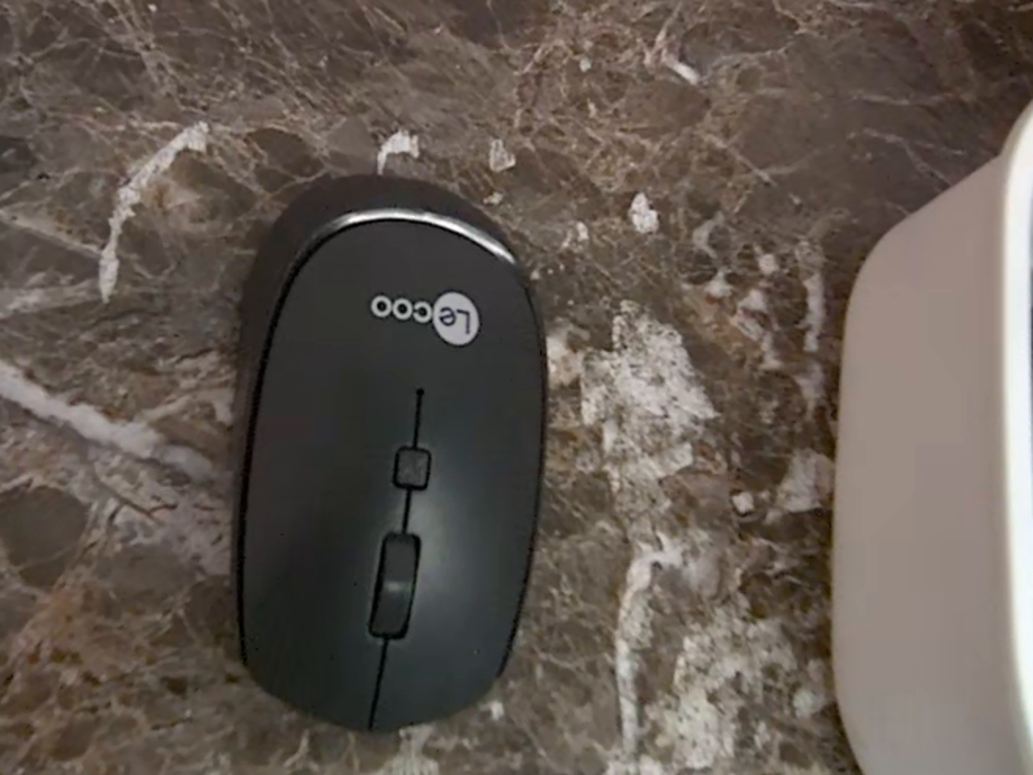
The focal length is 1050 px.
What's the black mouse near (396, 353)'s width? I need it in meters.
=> The physical width of the black mouse near (396, 353) comes out to 0.055 meters.
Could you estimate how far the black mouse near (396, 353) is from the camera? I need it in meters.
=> Seen from the camera, the black mouse near (396, 353) lies at a depth of 0.188 meters.
